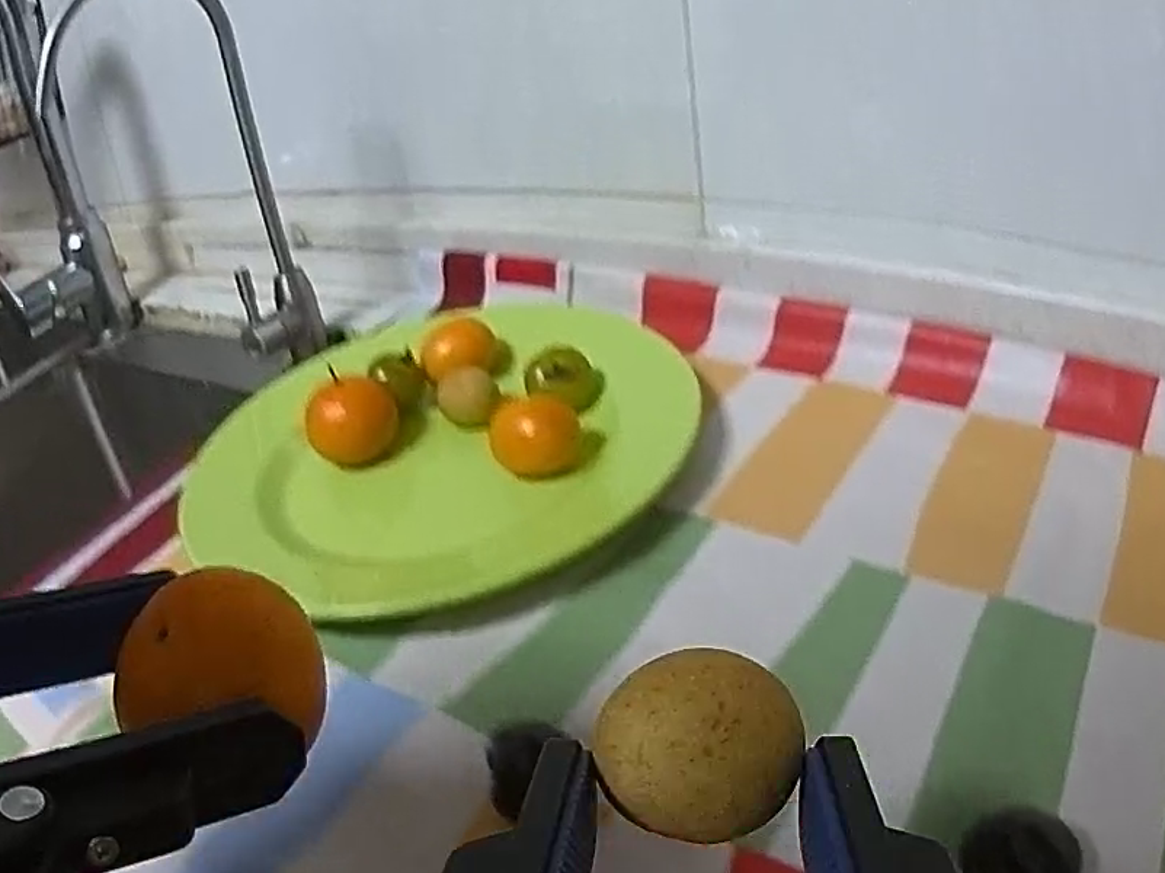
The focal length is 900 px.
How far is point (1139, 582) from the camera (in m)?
0.277
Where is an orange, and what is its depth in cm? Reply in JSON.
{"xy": [220, 652], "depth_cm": 13.7}
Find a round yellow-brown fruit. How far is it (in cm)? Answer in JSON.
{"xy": [700, 742], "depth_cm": 11.2}
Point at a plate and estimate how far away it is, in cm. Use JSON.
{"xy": [336, 543], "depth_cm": 32.0}
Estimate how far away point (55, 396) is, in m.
0.528
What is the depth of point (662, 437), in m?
0.336
